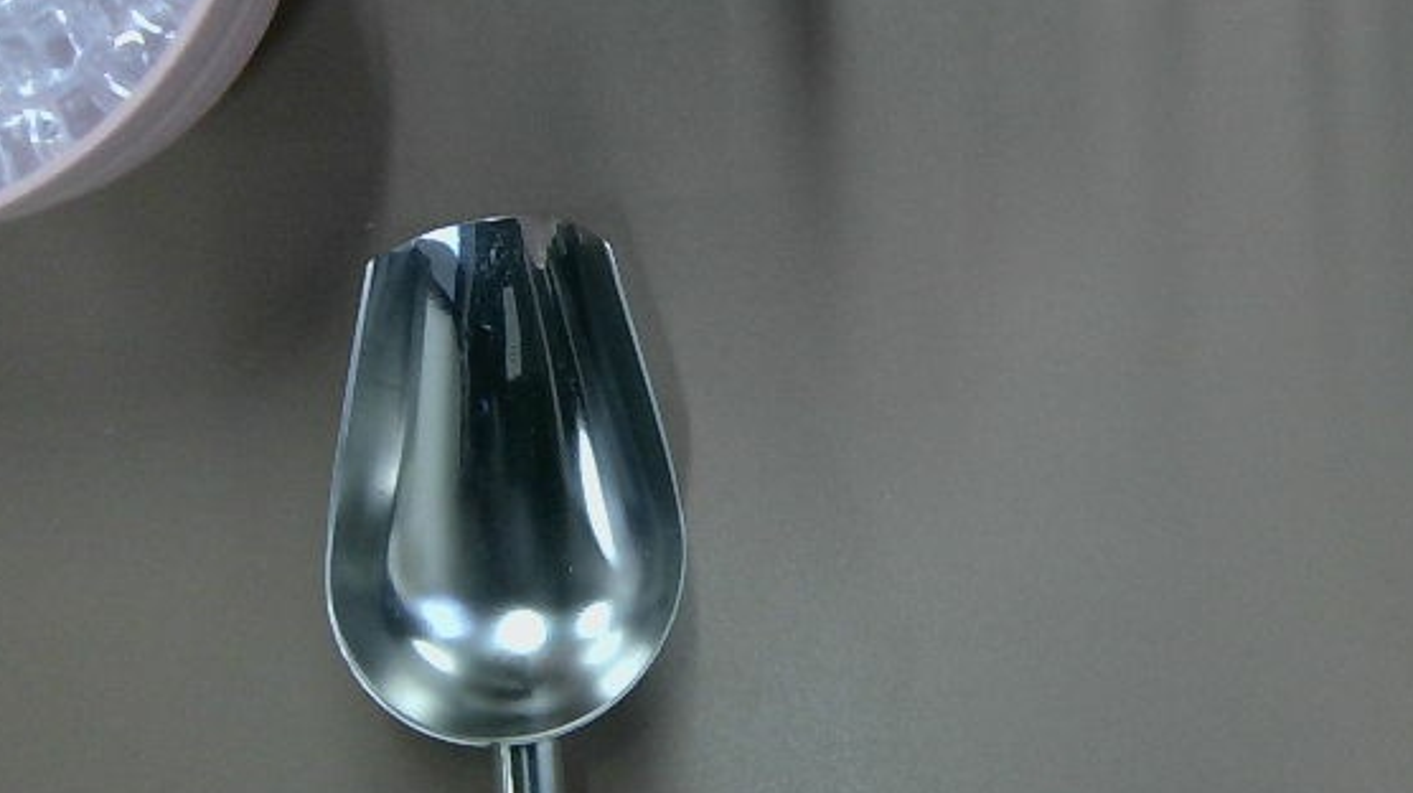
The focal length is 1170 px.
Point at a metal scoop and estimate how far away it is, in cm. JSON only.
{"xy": [504, 545], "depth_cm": 33.4}
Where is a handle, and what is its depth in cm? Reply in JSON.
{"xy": [527, 768], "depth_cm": 31.8}
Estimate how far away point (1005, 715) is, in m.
0.37
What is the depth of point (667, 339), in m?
0.36
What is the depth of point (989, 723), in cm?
36.6
